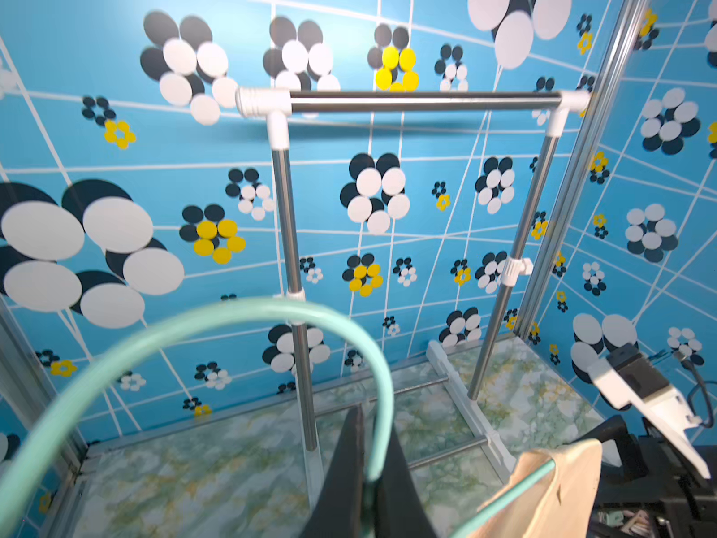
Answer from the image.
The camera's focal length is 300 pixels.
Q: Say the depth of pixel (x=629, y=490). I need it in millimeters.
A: Around 254 mm
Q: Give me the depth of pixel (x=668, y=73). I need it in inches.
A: Around 23 in
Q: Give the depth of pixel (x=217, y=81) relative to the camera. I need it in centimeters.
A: Around 45 cm
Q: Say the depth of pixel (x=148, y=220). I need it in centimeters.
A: Around 51 cm
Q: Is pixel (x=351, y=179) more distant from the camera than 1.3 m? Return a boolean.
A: False
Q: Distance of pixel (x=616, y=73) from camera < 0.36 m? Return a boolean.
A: False
